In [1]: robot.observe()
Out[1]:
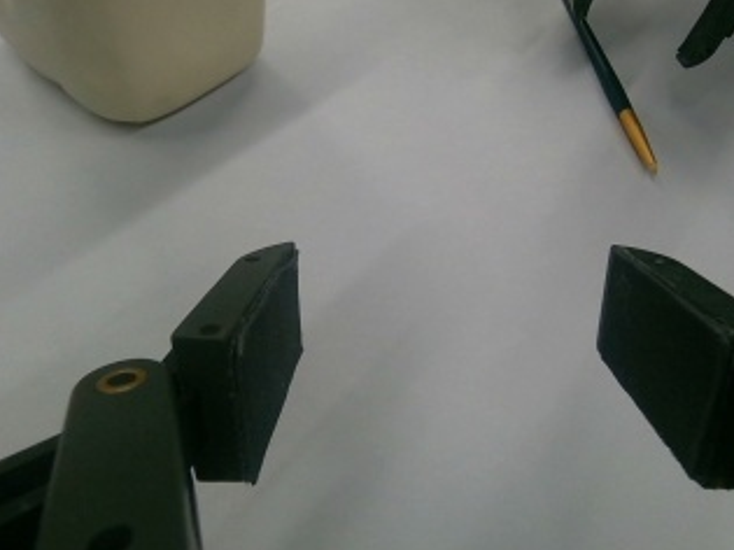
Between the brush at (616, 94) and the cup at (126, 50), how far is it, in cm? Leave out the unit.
23.0
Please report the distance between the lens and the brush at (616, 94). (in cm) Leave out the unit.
26.0
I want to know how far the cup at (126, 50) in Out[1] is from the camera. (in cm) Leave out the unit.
16.9
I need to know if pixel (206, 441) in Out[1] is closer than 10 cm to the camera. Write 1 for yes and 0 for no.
1
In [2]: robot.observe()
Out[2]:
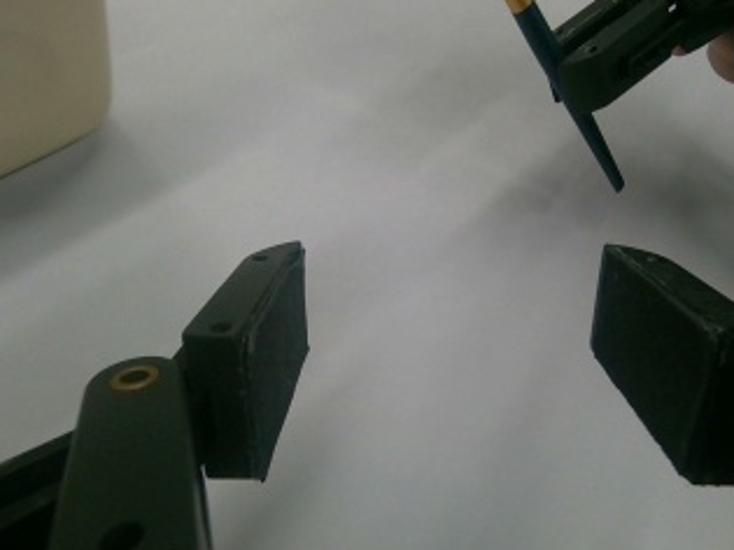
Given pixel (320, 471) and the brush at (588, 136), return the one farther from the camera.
brush at (588, 136)
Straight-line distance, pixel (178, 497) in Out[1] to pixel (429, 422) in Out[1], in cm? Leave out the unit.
11.9
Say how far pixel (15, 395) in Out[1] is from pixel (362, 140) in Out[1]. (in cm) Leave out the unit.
15.2
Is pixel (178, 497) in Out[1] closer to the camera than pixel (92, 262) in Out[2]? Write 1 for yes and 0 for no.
1
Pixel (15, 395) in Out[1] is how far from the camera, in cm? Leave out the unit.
15.0
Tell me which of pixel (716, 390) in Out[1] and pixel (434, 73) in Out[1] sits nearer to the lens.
pixel (716, 390) in Out[1]
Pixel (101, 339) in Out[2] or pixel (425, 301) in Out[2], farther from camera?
pixel (425, 301) in Out[2]
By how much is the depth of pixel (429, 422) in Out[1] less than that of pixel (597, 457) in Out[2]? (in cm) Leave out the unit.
2.5
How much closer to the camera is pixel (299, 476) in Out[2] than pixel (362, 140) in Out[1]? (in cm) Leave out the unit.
6.6
